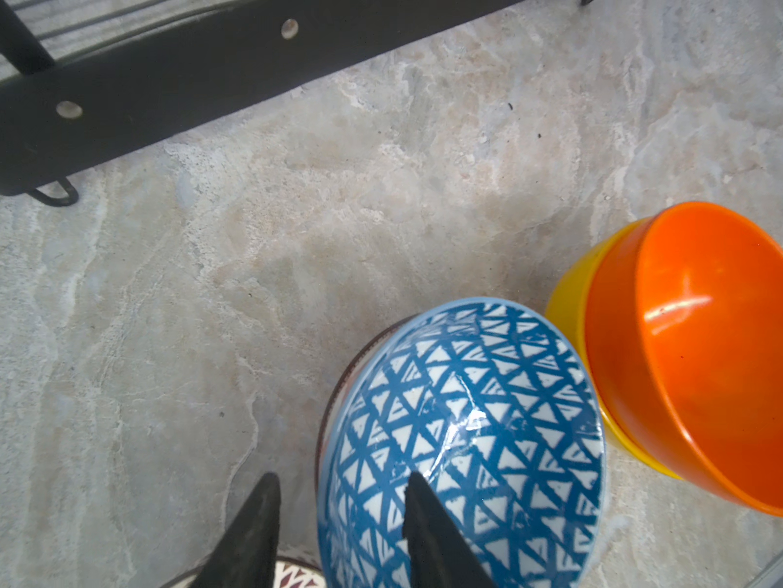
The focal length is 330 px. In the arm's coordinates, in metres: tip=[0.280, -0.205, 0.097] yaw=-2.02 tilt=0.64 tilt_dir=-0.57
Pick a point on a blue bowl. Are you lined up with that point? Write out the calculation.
Blue bowl: at (469, 405)
Where the gripper would land if lowered straight down: (336, 475)
Gap right in the image ≈ 0.064 m
Gap up in the image ≈ 0.015 m
Image right, in the arm's axes = (cos(yaw), sin(yaw)) = (cos(-2.02), sin(-2.02)) = (-0.434, -0.901)
Image up, in the arm's axes = (-sin(yaw), cos(yaw)) = (0.901, -0.434)
Move = gap right · image right + gap up · image up = 0.064 · (-0.434, -0.901) + 0.015 · (0.901, -0.434) = (-0.014, -0.064) m
Target = tip + move = (0.280, -0.205) + (-0.014, -0.064) = (0.266, -0.269) m
Length of the move = √((-0.014)² + (-0.064)²) = 0.066 m
Lined up (within 0.02 m)? 0.066 ≥ 0.02, so no
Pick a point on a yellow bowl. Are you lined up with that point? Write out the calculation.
Yellow bowl: at (567, 303)
Where the gripper would land if lowered straight down: (336, 475)
Gap right in the image ≈ 0.111 m
Gap up in the image ≈ 0.059 m
Image right, in the arm's axes = (cos(yaw), sin(yaw)) = (cos(-2.02), sin(-2.02)) = (-0.434, -0.901)
Image up, in the arm's axes = (-sin(yaw), cos(yaw)) = (0.901, -0.434)
Move = gap right · image right + gap up · image up = 0.111 · (-0.434, -0.901) + 0.059 · (0.901, -0.434) = (0.005, -0.126) m
Target = tip + move = (0.280, -0.205) + (0.005, -0.126) = (0.285, -0.331) m
Length of the move = √(0.005² + (-0.126)²) = 0.126 m
Lined up (within 0.02 m)? 0.126 ≥ 0.02, so no
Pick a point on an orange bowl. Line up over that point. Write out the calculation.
Orange bowl: at (704, 307)
Where the gripper would land if lowered straight down: (336, 475)
Gap right in the image ≈ 0.180 m
Gap up in the image ≈ 0.057 m
Image right, in the arm's axes = (cos(yaw), sin(yaw)) = (cos(-2.02), sin(-2.02)) = (-0.434, -0.901)
Image up, in the arm's axes = (-sin(yaw), cos(yaw)) = (0.901, -0.434)
Move = gap right · image right + gap up · image up = 0.180 · (-0.434, -0.901) + 0.057 · (0.901, -0.434) = (-0.027, -0.187) m
Target = tip + move = (0.280, -0.205) + (-0.027, -0.187) = (0.253, -0.392) m
Length of the move = √((-0.027)² + (-0.187)²) = 0.189 m
Lined up already (within 0.02 m)? 0.189 ≥ 0.02, so no
